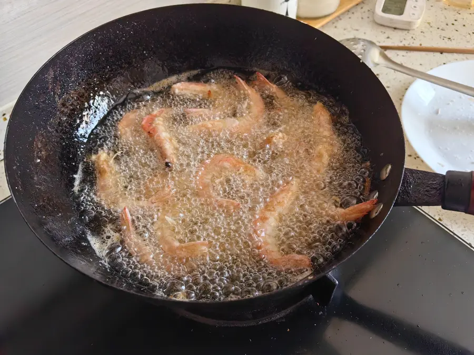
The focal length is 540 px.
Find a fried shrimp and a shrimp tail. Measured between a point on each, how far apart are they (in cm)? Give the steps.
Fried shrimp: pixel (273, 223), depth: about 48.6 cm
Shrimp tail: pixel (292, 261), depth: about 45.2 cm
Difference in the image plane: about 3.2 cm
Depth difference = 48.6 - 45.2 = 3.4 cm
Total distance = sqrt(difference in the image plane^2 + depth difference^2) = sqrt(3.2^2 + 3.4^2) = 4.7 cm
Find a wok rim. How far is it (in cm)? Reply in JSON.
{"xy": [155, 296], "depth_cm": 37.5}
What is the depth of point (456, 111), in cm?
59.9
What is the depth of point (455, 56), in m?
0.67
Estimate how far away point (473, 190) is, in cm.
40.3
